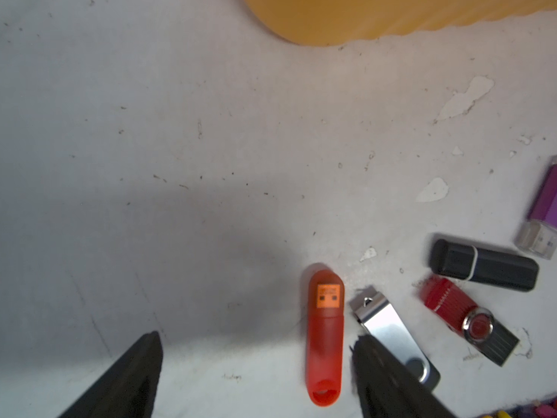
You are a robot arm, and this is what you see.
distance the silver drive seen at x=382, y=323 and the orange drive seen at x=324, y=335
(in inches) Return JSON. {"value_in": 1.3}
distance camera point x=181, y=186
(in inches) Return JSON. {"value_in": 4.7}
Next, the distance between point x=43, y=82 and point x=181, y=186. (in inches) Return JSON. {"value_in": 2.9}
